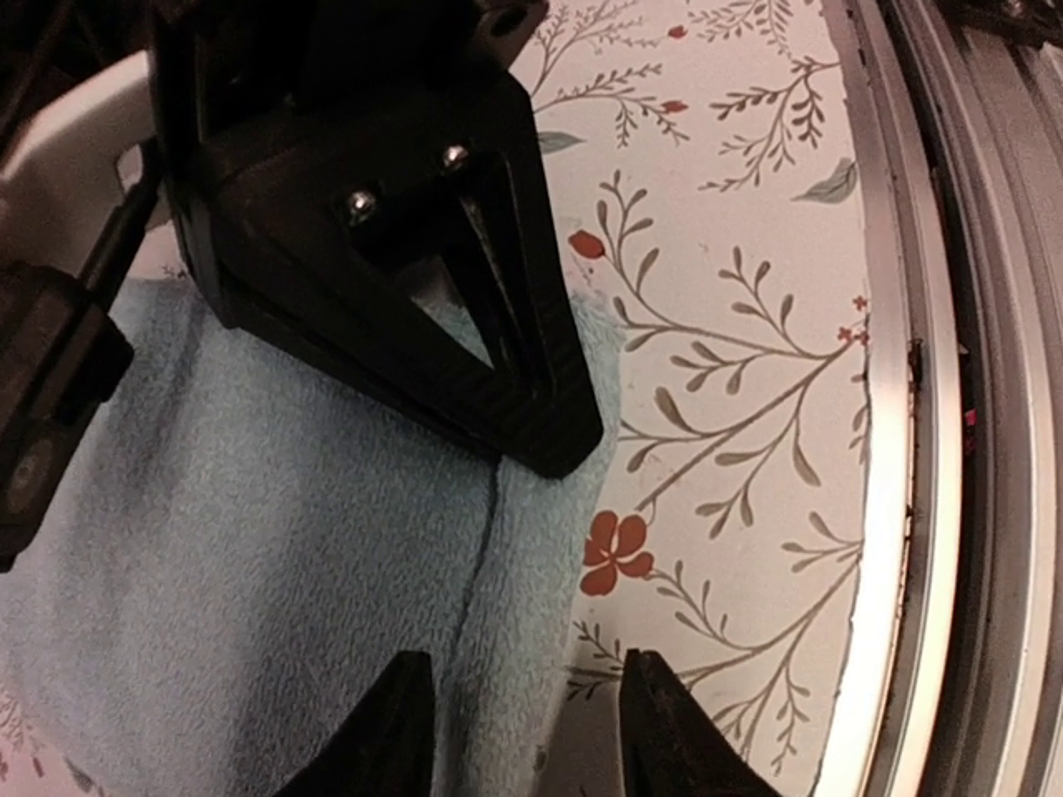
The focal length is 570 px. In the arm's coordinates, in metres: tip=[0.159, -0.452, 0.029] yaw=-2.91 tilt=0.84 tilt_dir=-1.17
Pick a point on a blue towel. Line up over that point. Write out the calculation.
Blue towel: at (256, 535)
Spot straight below the gripper: (543, 667)
Offset right in the image ≈ -0.068 m
Offset up in the image ≈ 0.026 m
Image right, in the arm's axes = (cos(yaw), sin(yaw)) = (cos(-2.91), sin(-2.91)) = (-0.973, -0.230)
Image up, in the arm's axes = (-sin(yaw), cos(yaw)) = (0.230, -0.973)
Move = offset right × image right + offset up × image up = -0.068 × (-0.973, -0.230) + 0.026 × (0.230, -0.973) = (0.072, -0.010) m
New position = tip + move = (0.159, -0.452) + (0.072, -0.010) = (0.231, -0.462) m
Distance to move = √(0.072² + (-0.010)²) = 0.073 m
Already lined up (within 0.02 m)? 0.073 ≥ 0.02, so no
